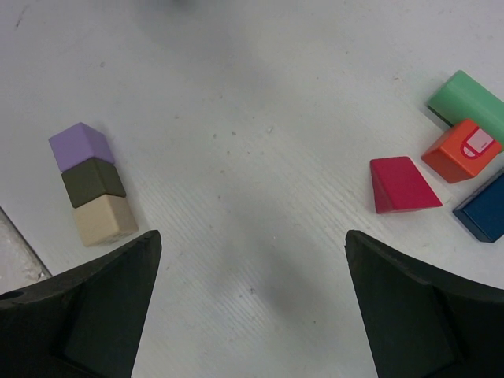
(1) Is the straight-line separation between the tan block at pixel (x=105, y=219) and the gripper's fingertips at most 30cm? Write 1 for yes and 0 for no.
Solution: 1
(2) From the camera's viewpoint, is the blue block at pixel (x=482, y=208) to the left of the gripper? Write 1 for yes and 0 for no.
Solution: 0
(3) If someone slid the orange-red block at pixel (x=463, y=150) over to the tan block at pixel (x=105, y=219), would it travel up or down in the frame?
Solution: down
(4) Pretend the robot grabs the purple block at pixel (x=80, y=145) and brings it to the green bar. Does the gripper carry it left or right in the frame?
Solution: right
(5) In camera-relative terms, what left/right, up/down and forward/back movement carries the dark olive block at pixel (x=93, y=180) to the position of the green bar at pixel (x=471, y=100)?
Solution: right 26.2cm; up 5.3cm; back 1.9cm
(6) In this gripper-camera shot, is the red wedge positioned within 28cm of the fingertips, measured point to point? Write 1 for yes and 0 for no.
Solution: 1
